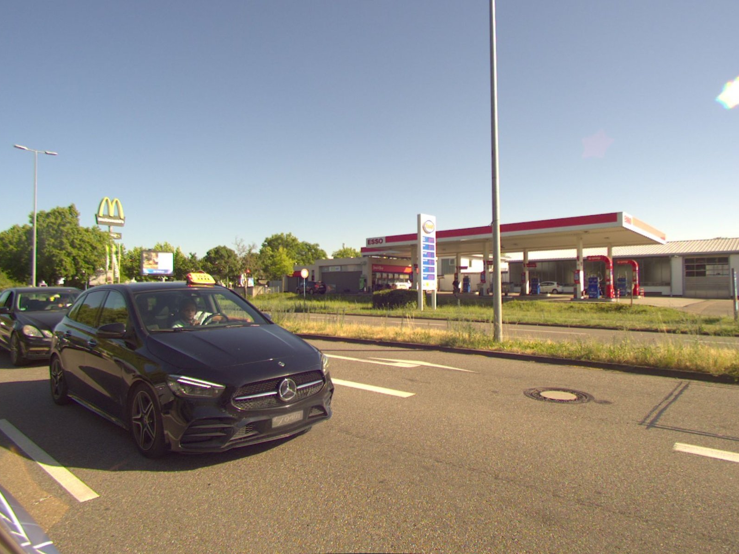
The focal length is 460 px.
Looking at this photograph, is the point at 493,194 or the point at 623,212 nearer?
the point at 493,194

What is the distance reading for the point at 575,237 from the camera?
37897mm

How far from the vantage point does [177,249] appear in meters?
71.1

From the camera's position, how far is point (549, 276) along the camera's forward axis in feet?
187

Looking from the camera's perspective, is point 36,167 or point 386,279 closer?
point 36,167

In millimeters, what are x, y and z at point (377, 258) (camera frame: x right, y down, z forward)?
(952, -2258, 57190)

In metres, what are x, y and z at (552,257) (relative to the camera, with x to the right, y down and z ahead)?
(23.06, -2.32, 57.88)

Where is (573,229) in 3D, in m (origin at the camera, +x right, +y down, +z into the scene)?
(14.55, -3.30, 32.70)

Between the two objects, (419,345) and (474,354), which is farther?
(419,345)

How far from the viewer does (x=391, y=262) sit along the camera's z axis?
58042mm

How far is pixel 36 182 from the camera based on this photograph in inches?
1189

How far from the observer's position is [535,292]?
46.7 metres

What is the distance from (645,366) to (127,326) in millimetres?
7599

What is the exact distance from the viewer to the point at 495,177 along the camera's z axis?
984cm

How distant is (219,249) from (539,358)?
7029cm

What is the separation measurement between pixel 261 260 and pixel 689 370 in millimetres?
75714

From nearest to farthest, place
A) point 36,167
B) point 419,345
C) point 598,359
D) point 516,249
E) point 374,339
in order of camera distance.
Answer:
1. point 598,359
2. point 419,345
3. point 374,339
4. point 36,167
5. point 516,249

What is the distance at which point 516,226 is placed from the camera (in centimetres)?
3558

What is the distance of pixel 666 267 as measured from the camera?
4886 cm

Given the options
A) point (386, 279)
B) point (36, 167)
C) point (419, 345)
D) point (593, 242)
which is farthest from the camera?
point (386, 279)

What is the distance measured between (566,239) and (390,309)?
17705 mm

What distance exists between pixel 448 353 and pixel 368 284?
45223 millimetres

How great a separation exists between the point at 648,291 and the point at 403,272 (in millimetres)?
27887
